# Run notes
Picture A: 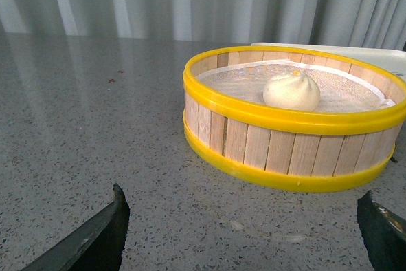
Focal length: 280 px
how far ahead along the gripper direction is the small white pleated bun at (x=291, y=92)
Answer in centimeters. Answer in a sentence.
In the pointing direction, the distance still to close between the jaws and the small white pleated bun at (x=291, y=92) is 17.5 centimetres.
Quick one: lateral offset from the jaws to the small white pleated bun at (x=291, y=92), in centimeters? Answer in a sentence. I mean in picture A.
The left/right gap between the gripper fingers and the small white pleated bun at (x=291, y=92) measures 6.3 centimetres to the right.
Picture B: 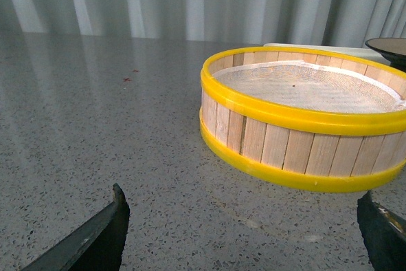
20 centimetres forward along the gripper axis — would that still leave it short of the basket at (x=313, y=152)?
nope
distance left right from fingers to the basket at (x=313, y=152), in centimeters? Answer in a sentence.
The left-right offset of the basket at (x=313, y=152) with respect to the end effector is 6.3 centimetres to the right.
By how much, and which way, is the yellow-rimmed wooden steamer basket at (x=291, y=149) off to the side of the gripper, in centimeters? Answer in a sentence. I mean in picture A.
Lining my fingers up with the yellow-rimmed wooden steamer basket at (x=291, y=149) takes a sideways move of 4.6 centimetres to the right.
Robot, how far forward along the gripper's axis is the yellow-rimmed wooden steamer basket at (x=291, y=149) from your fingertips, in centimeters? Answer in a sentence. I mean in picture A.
The yellow-rimmed wooden steamer basket at (x=291, y=149) lies ahead of the gripper tips, along the gripper axis, by 9.5 centimetres.
